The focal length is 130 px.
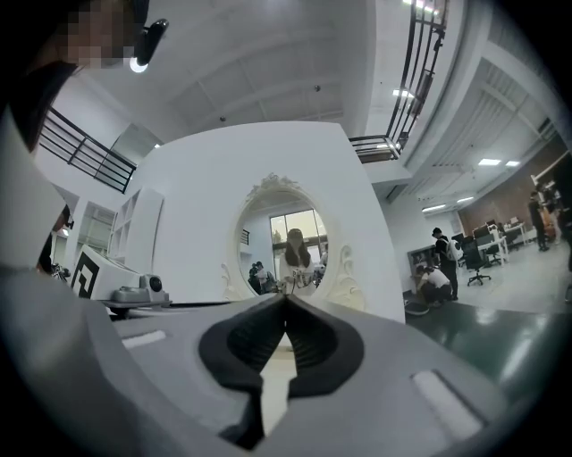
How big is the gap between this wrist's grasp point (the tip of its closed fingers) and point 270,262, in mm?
589

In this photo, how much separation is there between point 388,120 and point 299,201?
16.847 ft

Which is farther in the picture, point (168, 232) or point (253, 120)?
point (253, 120)

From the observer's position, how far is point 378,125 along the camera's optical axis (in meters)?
3.156

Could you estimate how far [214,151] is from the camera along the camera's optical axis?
1052mm

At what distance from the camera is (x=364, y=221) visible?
1.895 feet

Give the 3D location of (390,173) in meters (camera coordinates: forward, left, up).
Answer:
(2.064, -1.939, 1.039)

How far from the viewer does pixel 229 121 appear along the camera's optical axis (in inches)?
143.83

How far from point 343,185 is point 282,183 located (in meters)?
0.318

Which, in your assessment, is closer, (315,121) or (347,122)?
(315,121)

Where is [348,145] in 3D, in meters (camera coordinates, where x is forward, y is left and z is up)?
(0.738, -0.392, 0.537)

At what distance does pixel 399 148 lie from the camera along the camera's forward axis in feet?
7.354

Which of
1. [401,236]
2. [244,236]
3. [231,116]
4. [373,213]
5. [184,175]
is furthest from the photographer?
[231,116]

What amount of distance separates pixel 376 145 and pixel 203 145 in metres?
3.484

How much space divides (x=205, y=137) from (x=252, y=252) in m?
1.480

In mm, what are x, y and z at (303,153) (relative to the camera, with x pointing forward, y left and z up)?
(778, -105, 476)

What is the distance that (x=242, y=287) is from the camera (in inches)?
23.82

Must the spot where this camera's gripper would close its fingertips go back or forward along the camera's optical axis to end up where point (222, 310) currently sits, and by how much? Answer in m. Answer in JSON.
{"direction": "back", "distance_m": 0.035}

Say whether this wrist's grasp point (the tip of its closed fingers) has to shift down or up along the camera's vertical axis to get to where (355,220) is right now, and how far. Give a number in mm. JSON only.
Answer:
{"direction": "up", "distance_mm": 90}

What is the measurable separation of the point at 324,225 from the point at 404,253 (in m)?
3.469

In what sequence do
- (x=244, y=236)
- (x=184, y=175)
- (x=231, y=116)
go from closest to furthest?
(x=244, y=236) → (x=184, y=175) → (x=231, y=116)

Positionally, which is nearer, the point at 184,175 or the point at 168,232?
the point at 168,232

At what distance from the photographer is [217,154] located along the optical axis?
39.87 inches

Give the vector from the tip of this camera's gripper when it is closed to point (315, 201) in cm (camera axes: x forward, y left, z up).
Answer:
(51.8, -14.1, 18.4)

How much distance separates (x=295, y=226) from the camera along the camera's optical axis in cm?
68.8

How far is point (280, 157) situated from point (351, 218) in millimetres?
578

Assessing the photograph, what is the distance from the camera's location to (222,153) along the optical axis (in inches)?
39.30
